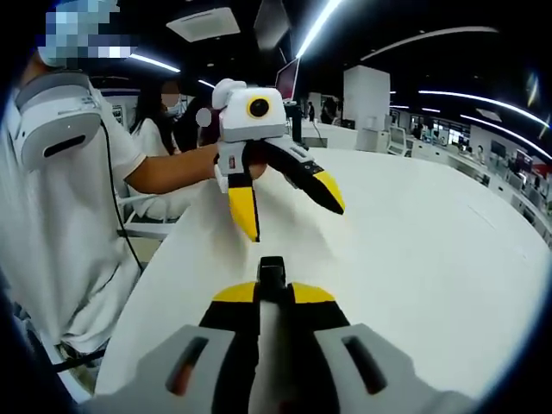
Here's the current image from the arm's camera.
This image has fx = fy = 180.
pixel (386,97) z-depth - 3.611 meters
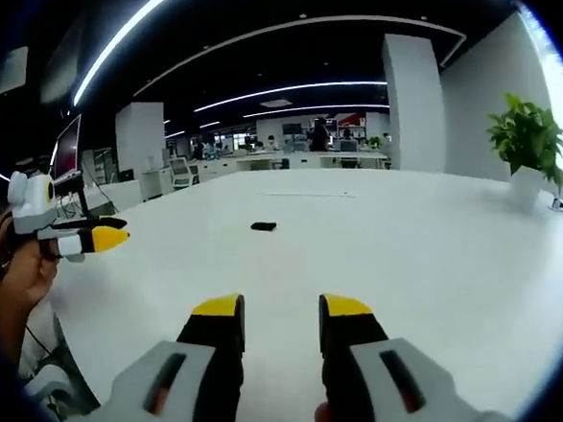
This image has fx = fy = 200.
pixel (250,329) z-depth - 0.147 meters
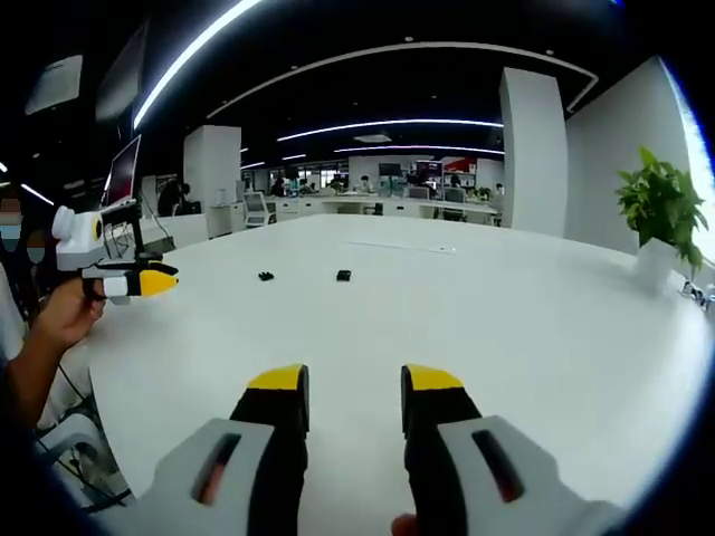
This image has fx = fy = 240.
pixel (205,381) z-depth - 0.148 meters
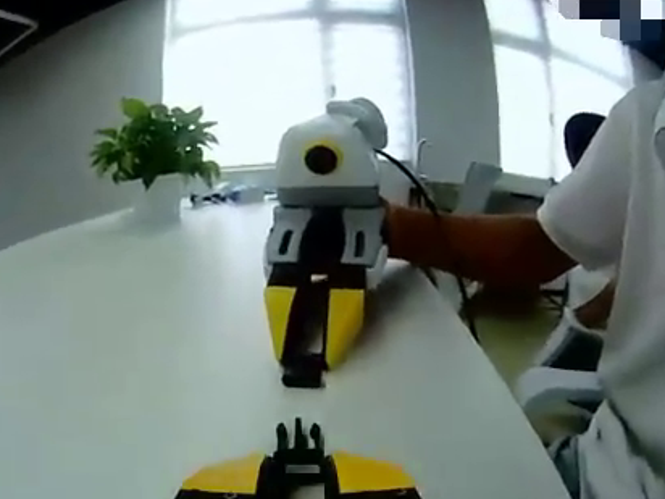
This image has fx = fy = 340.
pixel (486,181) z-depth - 1.036 meters
